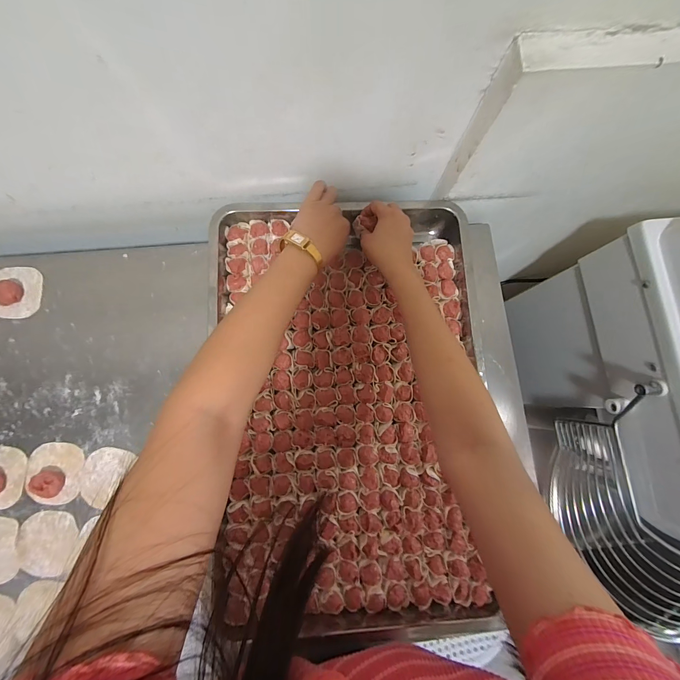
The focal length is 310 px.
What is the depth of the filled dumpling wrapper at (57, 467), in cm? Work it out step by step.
Edge pixels: (55, 442), (55, 506)
Real size ≈ 9.0 cm
Apparent size = 506 - 442 = 64 px
Depth = focal length × real size / apparent size = 310 × 9.0 / 64 = 43.6 cm
